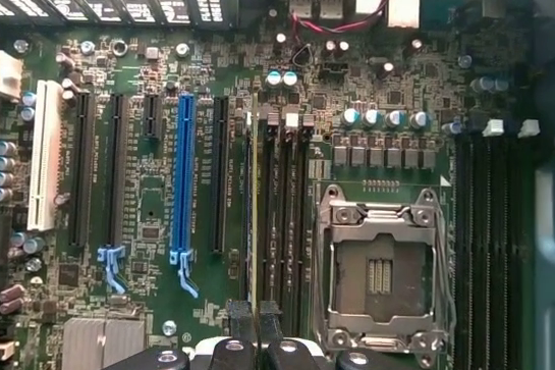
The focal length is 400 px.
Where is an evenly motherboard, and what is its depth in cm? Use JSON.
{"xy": [220, 165], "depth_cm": 23.4}
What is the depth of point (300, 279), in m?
0.232
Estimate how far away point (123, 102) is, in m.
0.234
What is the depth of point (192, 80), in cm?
24.3
